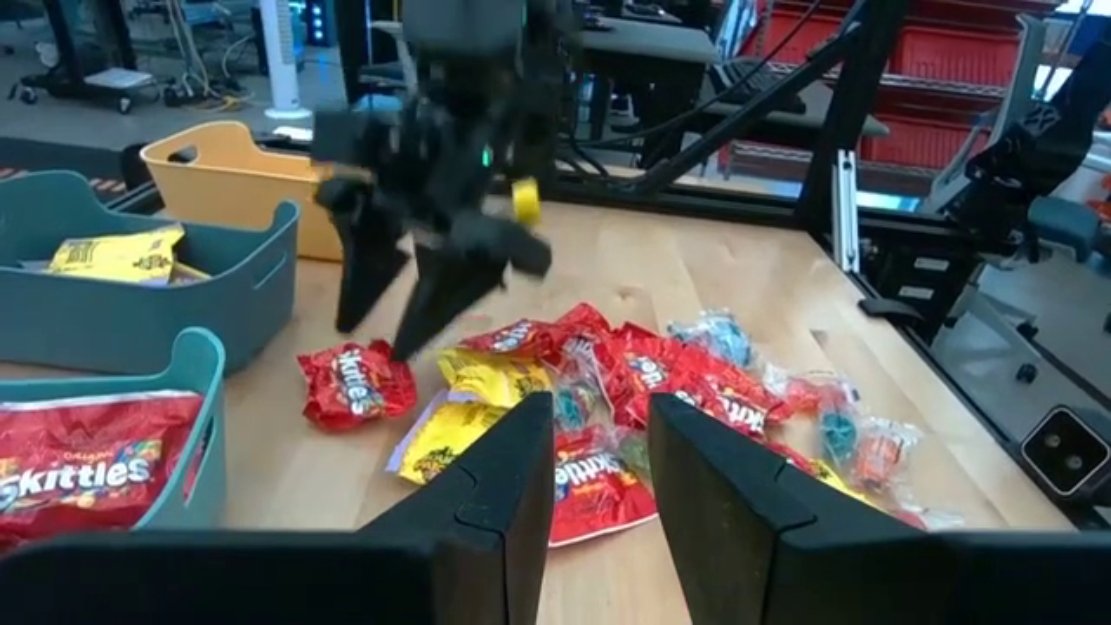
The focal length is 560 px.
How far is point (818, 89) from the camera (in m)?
1.082
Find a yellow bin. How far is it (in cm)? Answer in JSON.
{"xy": [226, 190], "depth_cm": 45.8}
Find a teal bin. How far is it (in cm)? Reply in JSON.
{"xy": [82, 323], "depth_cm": 31.4}
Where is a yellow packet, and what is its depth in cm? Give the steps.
Position in the image: (495, 379)
Opposite edges: (441, 371), (551, 388)
Span in pixels = sqrt((551 - 441)**2 + (388 - 371)**2) = 111 px
Actual span ~ 7.4 cm
Distance = focal length * actual span / span in pixels = 560 * 7.4 / 111 = 37.3 cm
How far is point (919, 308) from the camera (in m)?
0.788
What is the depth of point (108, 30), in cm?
359.6
